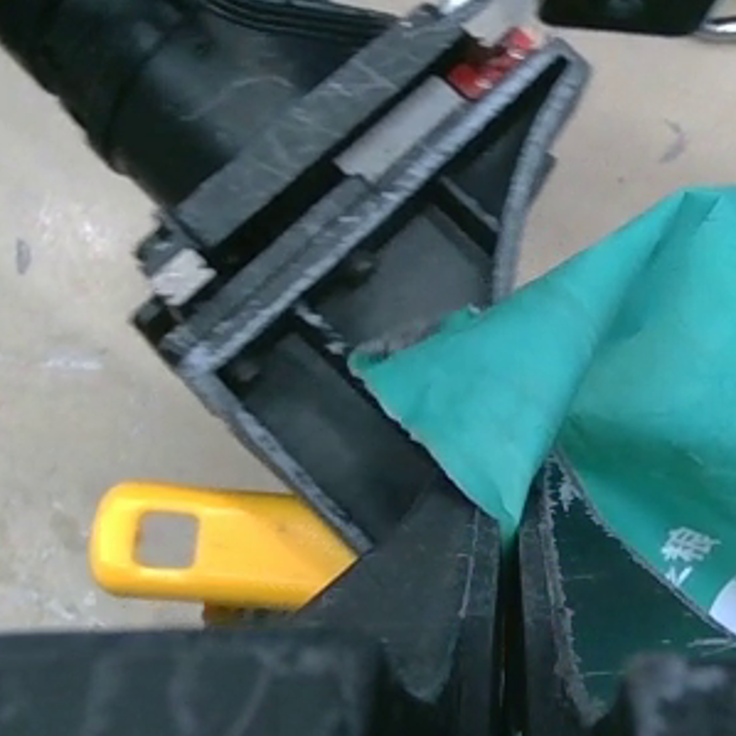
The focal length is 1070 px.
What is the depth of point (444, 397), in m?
0.118
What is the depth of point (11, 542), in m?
0.400
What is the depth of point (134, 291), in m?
0.427
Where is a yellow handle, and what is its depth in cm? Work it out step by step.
Location: (272, 555)
Edges: (216, 603), (226, 493)
Span in pixels = √((226 − 216)² + (603 − 493)²) = 110 px
Real span ≈ 2.1 cm
Distance from the camera = focal length × real span / span in pixels = 1070 × 2.1 / 110 = 20.4 cm
